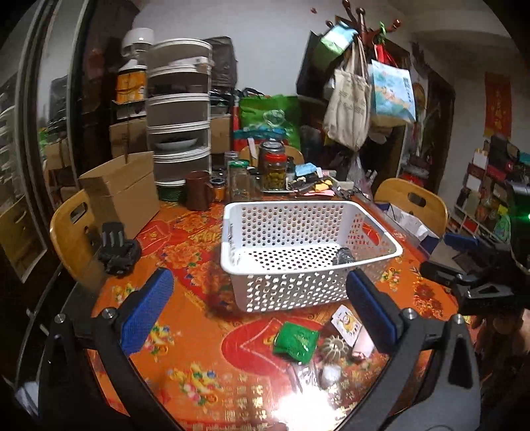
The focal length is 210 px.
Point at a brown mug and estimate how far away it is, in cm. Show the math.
Location: (196, 196)
Opposite edges: (199, 170), (199, 211)
Size in pixels = 211 - 170 = 41 px
Real size ≈ 12.9 cm
Distance from the camera = focal length × real size / size in pixels = 210 × 12.9 / 41 = 66.1 cm
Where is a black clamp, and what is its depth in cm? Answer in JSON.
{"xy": [116, 248], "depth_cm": 35.8}
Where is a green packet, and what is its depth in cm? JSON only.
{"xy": [296, 340], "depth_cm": 26.2}
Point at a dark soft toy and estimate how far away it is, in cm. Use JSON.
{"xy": [343, 256], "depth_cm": 39.7}
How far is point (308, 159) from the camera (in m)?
1.32
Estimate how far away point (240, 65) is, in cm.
121.6
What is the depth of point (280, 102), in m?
1.11
